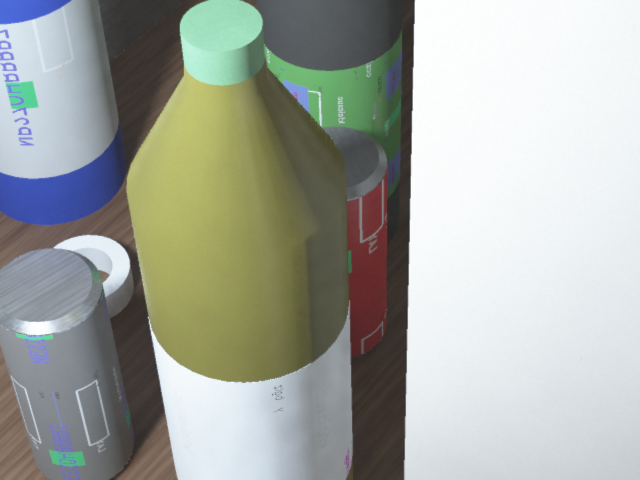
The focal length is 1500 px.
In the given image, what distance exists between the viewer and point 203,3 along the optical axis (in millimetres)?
552

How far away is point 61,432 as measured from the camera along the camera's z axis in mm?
739

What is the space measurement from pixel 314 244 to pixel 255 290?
0.029m

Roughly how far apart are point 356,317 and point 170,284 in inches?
8.71

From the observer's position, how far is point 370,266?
779 millimetres

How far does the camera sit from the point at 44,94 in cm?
83.3

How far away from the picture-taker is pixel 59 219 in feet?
2.969

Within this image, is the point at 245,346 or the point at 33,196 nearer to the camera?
the point at 245,346

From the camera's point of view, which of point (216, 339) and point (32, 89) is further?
point (32, 89)

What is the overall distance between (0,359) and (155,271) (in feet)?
0.885

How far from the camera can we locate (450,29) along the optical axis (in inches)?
14.16

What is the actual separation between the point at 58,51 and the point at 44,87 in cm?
2.4

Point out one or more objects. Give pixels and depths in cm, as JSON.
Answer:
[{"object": "can", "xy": [64, 365], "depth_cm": 70.1}]

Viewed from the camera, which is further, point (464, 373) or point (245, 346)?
point (245, 346)

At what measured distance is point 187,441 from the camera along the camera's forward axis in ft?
2.238

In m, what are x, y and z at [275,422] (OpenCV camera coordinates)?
(-0.019, 0.079, 0.653)

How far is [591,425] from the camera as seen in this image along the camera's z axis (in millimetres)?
455

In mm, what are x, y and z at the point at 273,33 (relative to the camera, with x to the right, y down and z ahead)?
(-24, -105, 767)
